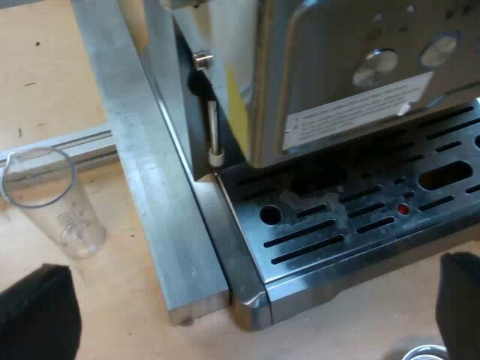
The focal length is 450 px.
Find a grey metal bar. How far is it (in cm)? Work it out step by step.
Location: (187, 266)
Endpoints: (121, 163), (174, 146)
Span in the image = √((174 - 121)² + (163 - 146)²) = 56 px
Real span ≈ 5.0 cm
Distance from the camera = focal length · real span / span in the image = 450 · 5.0 / 56 = 40.2 cm
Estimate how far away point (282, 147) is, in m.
0.200
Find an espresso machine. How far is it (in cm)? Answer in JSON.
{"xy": [327, 115], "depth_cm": 19.2}
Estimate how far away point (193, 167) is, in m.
0.393
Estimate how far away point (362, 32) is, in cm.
15.6
